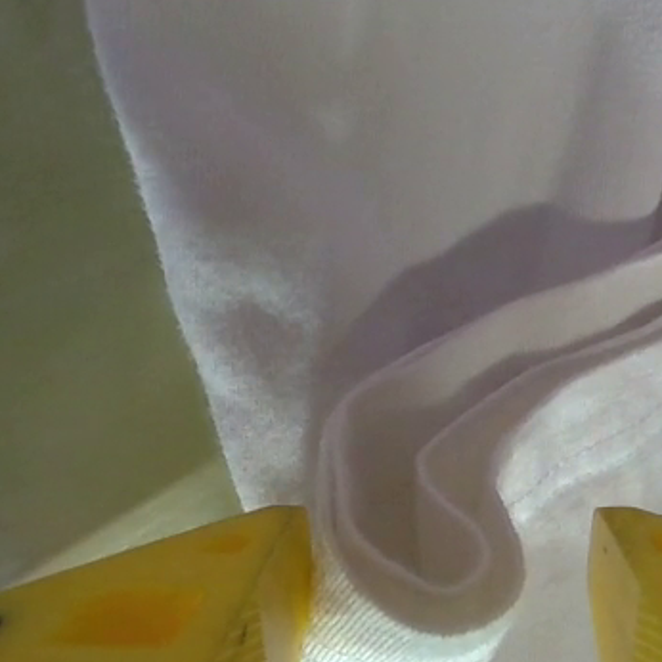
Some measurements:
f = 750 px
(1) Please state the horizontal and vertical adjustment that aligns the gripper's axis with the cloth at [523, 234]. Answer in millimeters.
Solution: 12 millimetres right; 14 millimetres up.
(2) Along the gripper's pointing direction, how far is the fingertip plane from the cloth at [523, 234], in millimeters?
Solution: 46 millimetres.
